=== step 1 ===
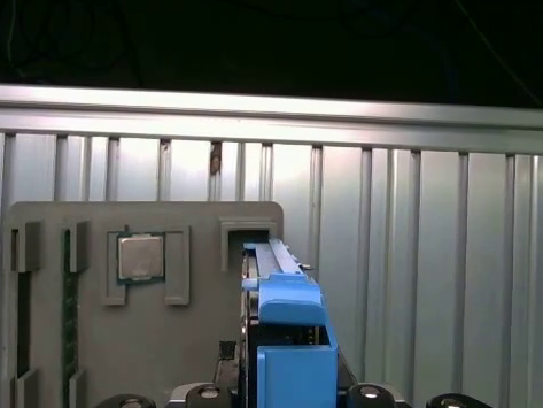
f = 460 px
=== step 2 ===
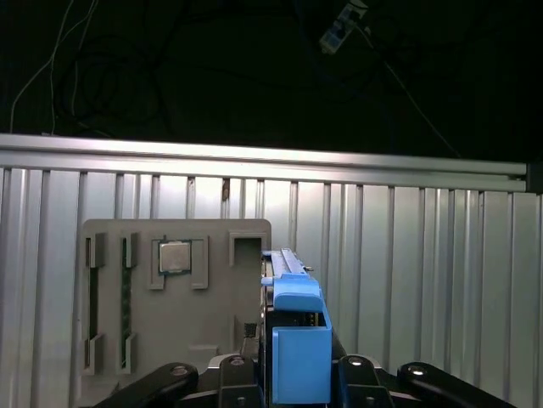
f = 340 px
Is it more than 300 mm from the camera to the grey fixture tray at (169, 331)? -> Yes
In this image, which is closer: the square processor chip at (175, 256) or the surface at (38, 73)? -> square processor chip at (175, 256)
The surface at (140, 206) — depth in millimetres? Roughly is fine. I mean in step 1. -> 342
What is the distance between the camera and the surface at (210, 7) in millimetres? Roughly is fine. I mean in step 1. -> 1170
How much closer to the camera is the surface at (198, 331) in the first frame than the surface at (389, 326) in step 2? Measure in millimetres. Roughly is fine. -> 60
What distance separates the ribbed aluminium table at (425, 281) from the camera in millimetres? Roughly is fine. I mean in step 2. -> 412
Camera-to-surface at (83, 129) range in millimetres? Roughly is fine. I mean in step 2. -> 1176
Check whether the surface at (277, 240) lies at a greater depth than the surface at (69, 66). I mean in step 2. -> No
